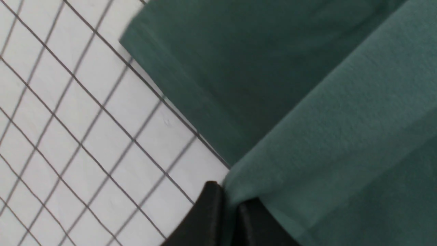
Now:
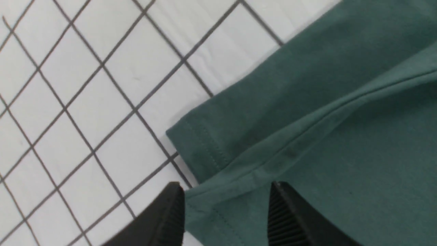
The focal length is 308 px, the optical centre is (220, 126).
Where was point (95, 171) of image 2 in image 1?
[76, 86]
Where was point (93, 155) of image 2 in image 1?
[71, 75]
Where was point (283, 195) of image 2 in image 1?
on the gripper
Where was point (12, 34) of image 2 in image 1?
out of view
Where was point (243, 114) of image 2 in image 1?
[168, 12]
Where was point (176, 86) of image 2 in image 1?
[120, 4]
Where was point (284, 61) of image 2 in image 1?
out of view
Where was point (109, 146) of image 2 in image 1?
[82, 64]
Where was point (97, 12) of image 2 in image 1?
out of view
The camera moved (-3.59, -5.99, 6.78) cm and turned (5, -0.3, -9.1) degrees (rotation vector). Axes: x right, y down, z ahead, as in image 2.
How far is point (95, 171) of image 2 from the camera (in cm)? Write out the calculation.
Match in image 1: (76, 86)
Lens distortion: small
With the camera's turn undone = (76, 86) rotated by (-5, 0.3, 9.1) degrees = (85, 91)
Parallax in y = 91 - 171 = -80 px
Pixels from centre = 91 - 126 = -35 px
Depth = (focal length × move down - pixels from centre × move ahead) / parallax = (308 × (-5.99) - (-35) × 6.78) / (-80) = (-1844.92 - (-237.3)) / (-80) = -1607.62 / (-80) = 20.1 cm
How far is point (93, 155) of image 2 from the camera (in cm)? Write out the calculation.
Match in image 1: (71, 75)
Lens distortion: small
With the camera's turn undone = (71, 75) rotated by (-5, 0.3, 9.1) degrees = (83, 80)
Parallax in y = 80 - 155 = -75 px
Pixels from centre = 80 - 126 = -46 px
Depth = (focal length × move down - pixels from centre × move ahead) / parallax = (308 × (-5.99) - (-46) × 6.78) / (-75) = (-1844.92 - (-311.88)) / (-75) = -1533.04 / (-75) = 20.4 cm
